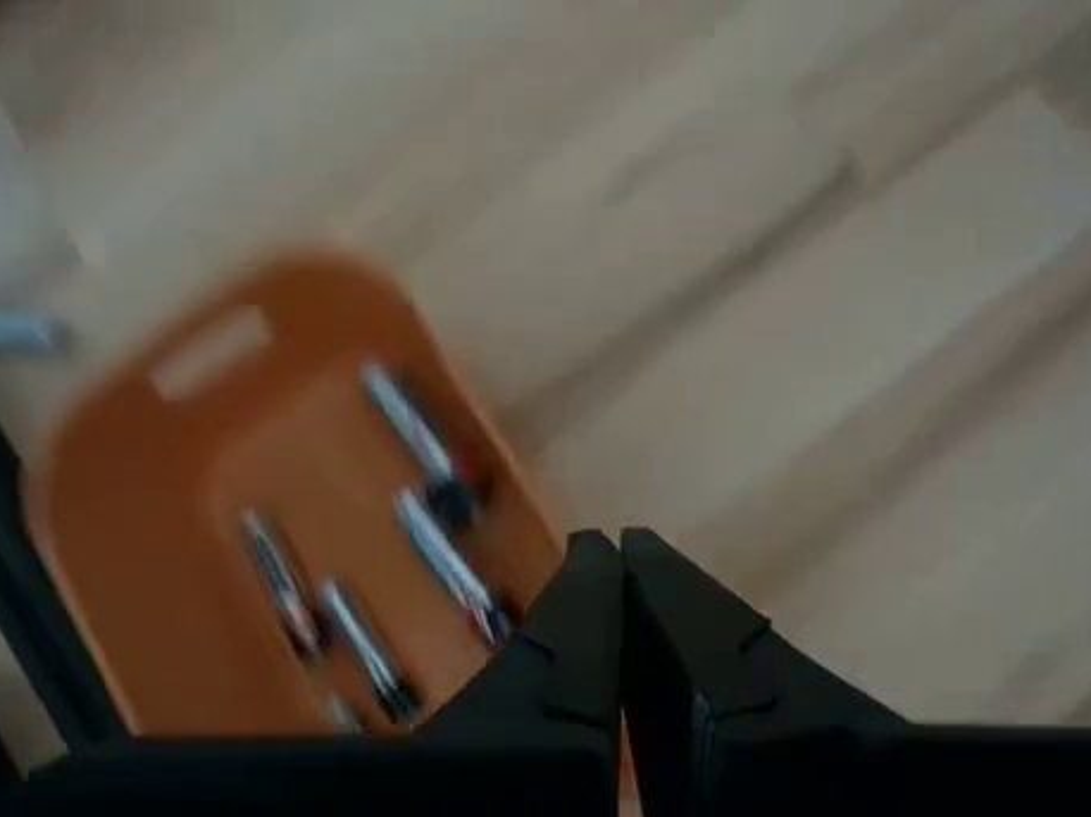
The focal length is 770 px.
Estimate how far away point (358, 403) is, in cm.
23.2
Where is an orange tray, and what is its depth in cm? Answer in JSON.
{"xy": [229, 427], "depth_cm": 23.6}
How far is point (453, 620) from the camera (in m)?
0.222
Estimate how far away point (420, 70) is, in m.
0.241
